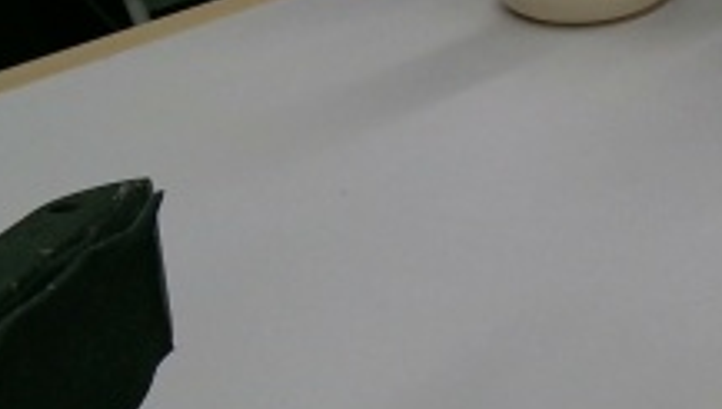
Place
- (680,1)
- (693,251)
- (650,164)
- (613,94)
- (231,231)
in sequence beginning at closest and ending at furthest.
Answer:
(693,251)
(650,164)
(231,231)
(613,94)
(680,1)

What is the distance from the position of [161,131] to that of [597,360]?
24.4 centimetres

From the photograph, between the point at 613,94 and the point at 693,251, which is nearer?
the point at 693,251

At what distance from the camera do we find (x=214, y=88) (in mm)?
390

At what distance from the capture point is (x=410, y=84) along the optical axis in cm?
35.1

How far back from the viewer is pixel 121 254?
0.275ft

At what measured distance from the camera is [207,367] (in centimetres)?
23.0

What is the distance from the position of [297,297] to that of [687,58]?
0.212 meters

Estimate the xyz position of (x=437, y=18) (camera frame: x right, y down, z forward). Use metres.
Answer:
(0.044, -0.106, 0.410)

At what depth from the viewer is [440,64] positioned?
1.187 feet

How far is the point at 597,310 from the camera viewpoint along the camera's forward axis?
21.2 centimetres

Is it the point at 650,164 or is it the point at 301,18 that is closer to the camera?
the point at 650,164

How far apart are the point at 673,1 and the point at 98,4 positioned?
1582 mm

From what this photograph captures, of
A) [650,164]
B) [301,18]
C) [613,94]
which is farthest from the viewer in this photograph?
[301,18]

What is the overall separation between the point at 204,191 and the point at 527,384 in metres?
0.168

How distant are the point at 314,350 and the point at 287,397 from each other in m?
0.018

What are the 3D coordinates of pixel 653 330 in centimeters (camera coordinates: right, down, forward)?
(8.5, 3.7, 20.1)

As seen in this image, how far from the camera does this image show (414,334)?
22.2 centimetres

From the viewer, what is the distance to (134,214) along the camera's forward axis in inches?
3.50

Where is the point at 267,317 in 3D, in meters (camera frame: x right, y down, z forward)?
(-0.029, 0.037, 0.242)

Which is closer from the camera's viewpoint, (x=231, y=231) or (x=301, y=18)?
(x=231, y=231)

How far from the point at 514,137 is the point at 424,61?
0.302 ft

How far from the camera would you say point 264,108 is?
361 millimetres
